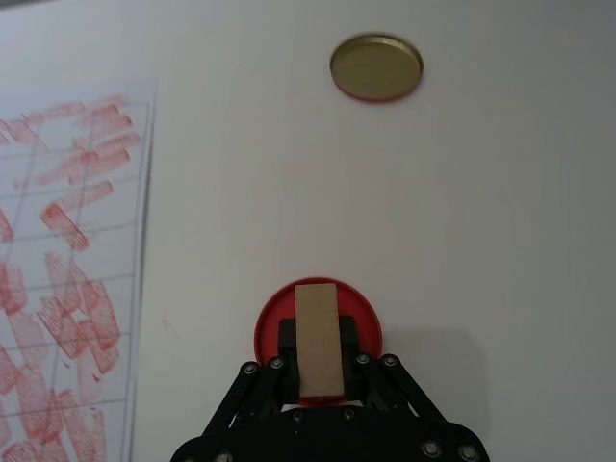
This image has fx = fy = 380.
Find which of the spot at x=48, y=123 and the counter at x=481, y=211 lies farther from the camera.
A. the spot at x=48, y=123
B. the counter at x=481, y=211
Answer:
A
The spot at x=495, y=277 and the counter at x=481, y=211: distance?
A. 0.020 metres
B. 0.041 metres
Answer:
B
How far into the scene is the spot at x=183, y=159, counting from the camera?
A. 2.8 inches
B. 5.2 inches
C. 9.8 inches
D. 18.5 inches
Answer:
C
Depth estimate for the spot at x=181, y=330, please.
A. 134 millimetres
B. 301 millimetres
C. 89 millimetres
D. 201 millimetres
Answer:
D
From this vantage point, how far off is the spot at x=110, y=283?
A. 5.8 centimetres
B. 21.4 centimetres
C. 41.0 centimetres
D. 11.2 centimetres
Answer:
B
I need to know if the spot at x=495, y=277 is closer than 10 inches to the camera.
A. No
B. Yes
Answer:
B
